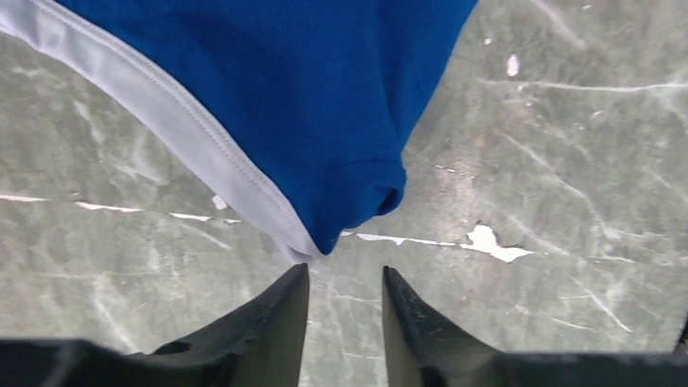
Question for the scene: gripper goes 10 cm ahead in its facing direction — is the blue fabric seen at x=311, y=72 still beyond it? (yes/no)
No.
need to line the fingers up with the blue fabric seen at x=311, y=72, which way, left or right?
Left.
